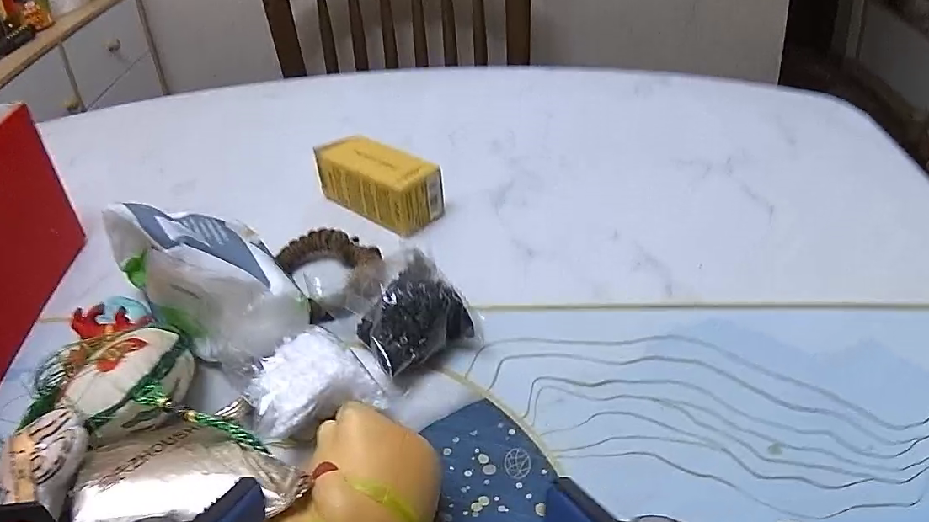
If the photo were rotated 180 degrees, which side of the black packet at <414, 309> would the silver foil packet at <157, 478> be on, right or left?
Right.
Suppose the silver foil packet at <157, 478> moved straight down the image without any sideways drift. Would it end up in the right half of the frame?
No.
